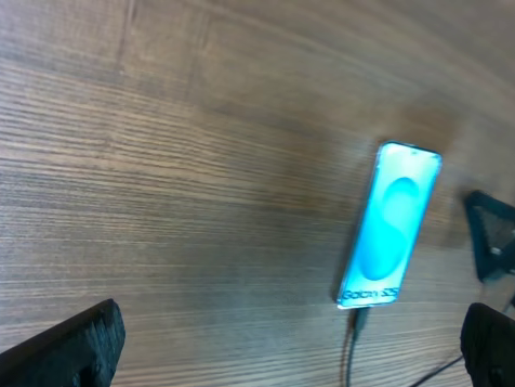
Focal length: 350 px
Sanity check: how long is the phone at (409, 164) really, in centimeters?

14.4 centimeters, roughly.

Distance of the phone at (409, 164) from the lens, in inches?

The depth is 11.1 inches.

